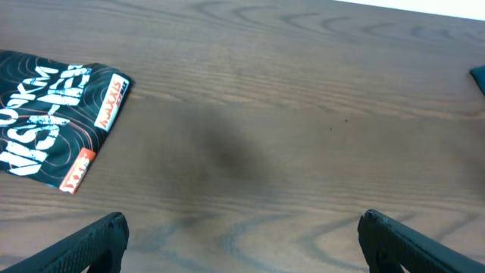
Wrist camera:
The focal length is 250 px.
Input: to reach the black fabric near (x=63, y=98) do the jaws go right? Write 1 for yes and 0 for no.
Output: 0
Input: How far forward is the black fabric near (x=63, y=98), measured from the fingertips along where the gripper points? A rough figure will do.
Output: about 0.25 m
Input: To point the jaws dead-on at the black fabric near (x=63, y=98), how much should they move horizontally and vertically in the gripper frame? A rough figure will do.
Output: 0.25 m to the left / 0.03 m down
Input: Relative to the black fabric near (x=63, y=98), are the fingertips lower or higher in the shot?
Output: lower
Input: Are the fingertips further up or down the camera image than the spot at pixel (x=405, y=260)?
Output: up
